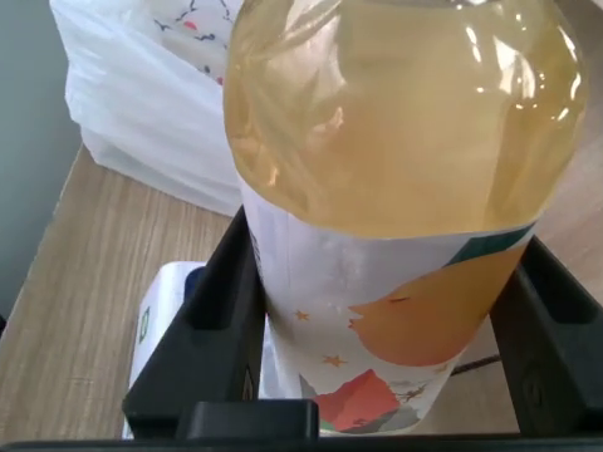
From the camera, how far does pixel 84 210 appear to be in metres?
0.279

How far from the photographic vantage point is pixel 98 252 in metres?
0.266

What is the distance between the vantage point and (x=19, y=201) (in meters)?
1.051

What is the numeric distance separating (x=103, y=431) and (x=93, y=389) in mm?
21

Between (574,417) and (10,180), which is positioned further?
(10,180)

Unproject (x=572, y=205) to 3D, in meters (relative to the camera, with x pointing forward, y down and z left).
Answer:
(0.429, -0.023, -0.299)

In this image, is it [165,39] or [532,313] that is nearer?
[532,313]

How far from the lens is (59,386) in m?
0.214

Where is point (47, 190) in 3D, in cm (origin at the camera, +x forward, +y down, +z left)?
(110.1, -9.2, 64.7)

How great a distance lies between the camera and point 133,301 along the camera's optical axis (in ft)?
0.841

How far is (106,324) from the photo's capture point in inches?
9.50

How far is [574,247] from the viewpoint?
1.367ft

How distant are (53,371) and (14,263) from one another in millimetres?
897

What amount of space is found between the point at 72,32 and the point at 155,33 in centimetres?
8.8

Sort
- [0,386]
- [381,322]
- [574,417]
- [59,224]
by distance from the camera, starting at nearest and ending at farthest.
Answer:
[574,417]
[381,322]
[0,386]
[59,224]

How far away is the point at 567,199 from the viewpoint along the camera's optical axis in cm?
43.7

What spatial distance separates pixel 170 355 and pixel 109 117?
0.811ft

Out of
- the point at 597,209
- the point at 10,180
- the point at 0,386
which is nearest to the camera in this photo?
the point at 0,386

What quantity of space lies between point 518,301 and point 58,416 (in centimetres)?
21.6

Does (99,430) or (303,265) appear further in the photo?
(99,430)

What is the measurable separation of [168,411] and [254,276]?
0.034 meters

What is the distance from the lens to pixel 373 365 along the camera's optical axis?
9.7cm

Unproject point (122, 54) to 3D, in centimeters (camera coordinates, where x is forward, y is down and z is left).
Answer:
(25.8, -10.5, 10.8)
